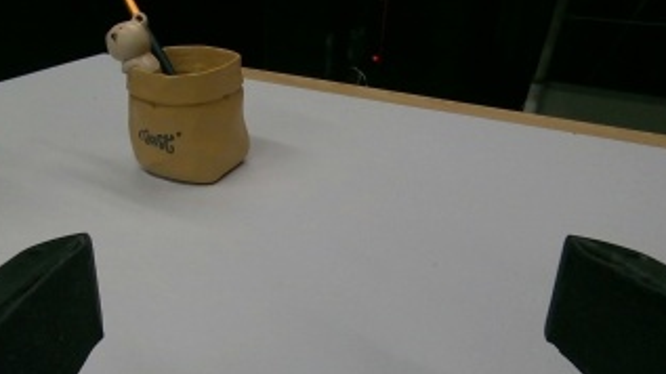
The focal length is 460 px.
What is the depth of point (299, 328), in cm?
20.0
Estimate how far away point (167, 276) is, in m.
0.234
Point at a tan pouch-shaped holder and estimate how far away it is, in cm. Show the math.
Location: (190, 141)
Endpoints: (131, 114), (242, 114)
Size in pixels = 242 - 131 = 111 px
True size ≈ 7.4 cm
Distance from the camera = focal length · true size / size in pixels = 460 · 7.4 / 111 = 30.7 cm
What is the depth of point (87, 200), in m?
0.304
